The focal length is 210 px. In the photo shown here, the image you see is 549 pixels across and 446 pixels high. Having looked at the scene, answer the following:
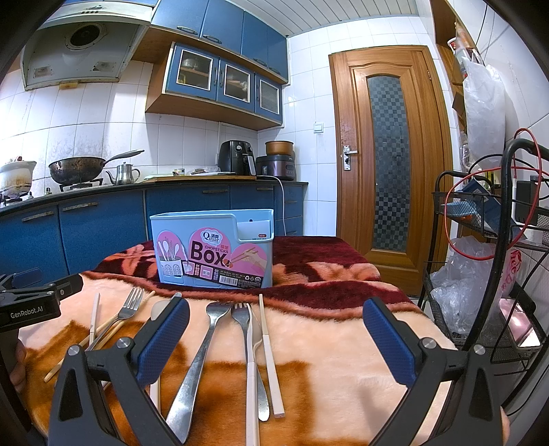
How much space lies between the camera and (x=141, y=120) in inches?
39.50

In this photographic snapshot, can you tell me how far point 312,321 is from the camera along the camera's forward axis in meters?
0.21

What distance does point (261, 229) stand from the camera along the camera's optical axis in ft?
1.09

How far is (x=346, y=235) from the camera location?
4.777ft

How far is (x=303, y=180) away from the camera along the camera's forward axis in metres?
1.68

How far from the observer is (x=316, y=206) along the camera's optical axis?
1.66 meters

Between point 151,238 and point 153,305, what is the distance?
0.68 meters

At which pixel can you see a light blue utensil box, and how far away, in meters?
(213, 250), 0.281 meters

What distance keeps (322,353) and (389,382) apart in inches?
2.59

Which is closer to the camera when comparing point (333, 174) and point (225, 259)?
point (225, 259)

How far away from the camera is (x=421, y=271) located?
1.19m

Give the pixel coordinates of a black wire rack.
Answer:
[487, 274]

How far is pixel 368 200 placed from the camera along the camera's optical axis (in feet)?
4.34

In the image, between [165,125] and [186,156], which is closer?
[165,125]

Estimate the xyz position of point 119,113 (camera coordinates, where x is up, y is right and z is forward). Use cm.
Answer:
(77.5, -96.9, 86.5)

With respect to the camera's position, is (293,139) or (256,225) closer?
(256,225)

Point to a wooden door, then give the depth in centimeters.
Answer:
(388, 161), 120.4 centimeters

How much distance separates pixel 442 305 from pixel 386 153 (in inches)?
49.00

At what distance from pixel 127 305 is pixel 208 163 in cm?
147.9

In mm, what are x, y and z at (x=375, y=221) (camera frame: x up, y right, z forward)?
(118, 695, 1341)
